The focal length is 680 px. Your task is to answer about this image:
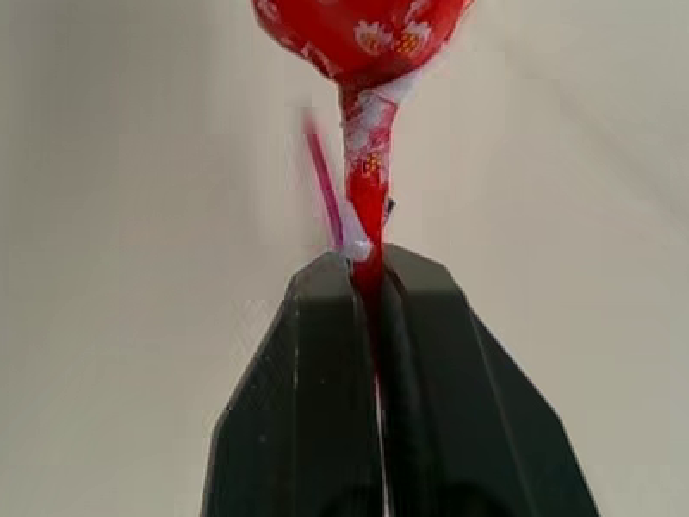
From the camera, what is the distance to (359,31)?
0.251 ft

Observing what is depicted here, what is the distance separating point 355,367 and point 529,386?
18 millimetres

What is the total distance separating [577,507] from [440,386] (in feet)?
0.052

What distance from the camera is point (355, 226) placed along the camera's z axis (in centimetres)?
9.0

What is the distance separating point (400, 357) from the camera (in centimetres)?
7.4

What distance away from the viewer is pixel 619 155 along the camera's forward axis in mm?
267

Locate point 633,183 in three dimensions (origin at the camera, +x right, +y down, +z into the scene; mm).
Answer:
(112, -29, 264)

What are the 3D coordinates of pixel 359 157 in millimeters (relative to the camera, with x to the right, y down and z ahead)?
(2, -13, 87)

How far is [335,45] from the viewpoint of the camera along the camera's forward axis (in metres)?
0.078

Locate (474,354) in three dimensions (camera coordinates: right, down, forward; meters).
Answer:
(0.013, 0.010, 0.071)

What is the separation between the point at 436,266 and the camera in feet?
0.282

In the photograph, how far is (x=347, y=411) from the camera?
0.065 metres

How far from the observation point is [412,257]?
8.8 centimetres

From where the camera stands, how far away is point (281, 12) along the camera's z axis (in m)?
0.078
